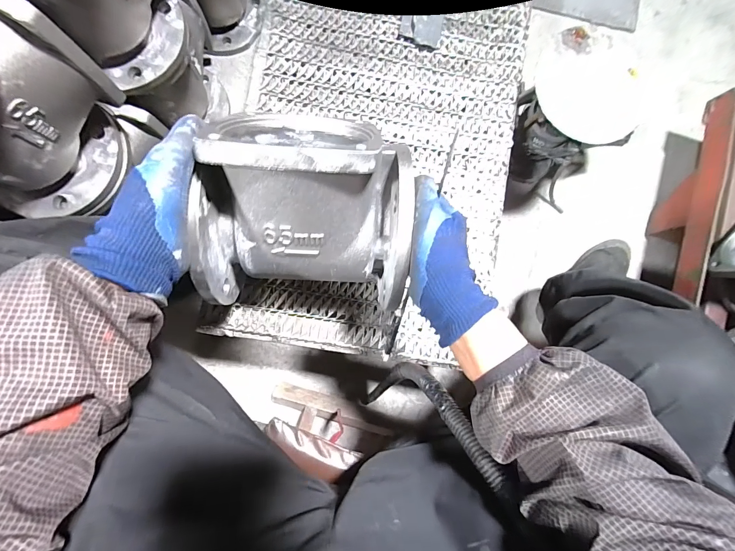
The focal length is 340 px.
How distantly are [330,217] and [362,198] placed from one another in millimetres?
34

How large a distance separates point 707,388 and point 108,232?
0.447 metres

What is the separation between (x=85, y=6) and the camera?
37.9cm

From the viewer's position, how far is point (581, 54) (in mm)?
469

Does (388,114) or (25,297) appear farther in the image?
(388,114)

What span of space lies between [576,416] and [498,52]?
51.0 centimetres

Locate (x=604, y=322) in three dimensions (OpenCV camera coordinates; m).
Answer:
(0.223, 0.044, 0.320)

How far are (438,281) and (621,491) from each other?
17.5 cm

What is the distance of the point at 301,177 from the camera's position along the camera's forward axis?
267 millimetres

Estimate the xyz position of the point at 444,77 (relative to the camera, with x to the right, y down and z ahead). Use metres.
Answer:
(0.114, -0.294, 0.504)

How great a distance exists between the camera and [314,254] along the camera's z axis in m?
0.327

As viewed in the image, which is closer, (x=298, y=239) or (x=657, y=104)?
(x=298, y=239)

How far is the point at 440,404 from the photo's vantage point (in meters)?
0.348

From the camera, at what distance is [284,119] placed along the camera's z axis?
0.363m

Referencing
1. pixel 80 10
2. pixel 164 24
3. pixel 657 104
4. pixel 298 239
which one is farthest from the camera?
pixel 657 104

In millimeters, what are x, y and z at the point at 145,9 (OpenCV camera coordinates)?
(-279, -335, 427)

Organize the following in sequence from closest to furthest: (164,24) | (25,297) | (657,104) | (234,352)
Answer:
(25,297) → (164,24) → (234,352) → (657,104)

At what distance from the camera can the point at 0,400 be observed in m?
0.183

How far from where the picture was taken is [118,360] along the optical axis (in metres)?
0.223

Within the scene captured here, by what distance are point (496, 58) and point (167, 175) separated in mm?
492

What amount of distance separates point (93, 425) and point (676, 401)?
0.407m

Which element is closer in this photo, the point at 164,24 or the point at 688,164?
the point at 164,24

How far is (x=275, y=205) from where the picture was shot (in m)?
0.286
